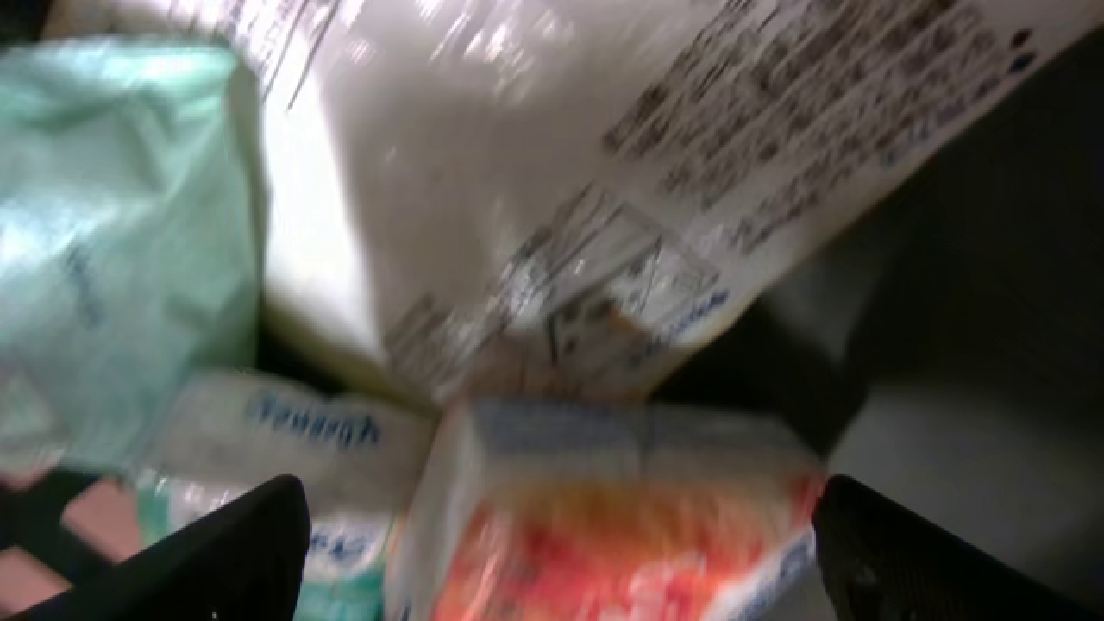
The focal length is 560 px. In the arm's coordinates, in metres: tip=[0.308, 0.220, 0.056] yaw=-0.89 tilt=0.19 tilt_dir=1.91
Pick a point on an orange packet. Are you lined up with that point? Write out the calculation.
Orange packet: pixel (623, 508)
Going straight down, the gripper lands at: (550, 509)
Offset right in the image: about 0.012 m
Offset up in the image: about 0.008 m
Image right, in the arm's axes = (cos(yaw), sin(yaw)) = (cos(-0.89), sin(-0.89)) = (0.629, -0.777)
Image up, in the arm's axes = (-sin(yaw), cos(yaw)) = (0.777, 0.629)
Move = offset right * image right + offset up * image up = 0.012 * (0.629, -0.777) + 0.008 * (0.777, 0.629) = (0.014, -0.004) m
New position = tip + move = (0.308, 0.220) + (0.014, -0.004) = (0.322, 0.216) m
Length of the move = sqrt(0.014^2 + (-0.004)^2) = 0.015 m
Lined up (within 0.02 m)? 0.015 < 0.02, so yes
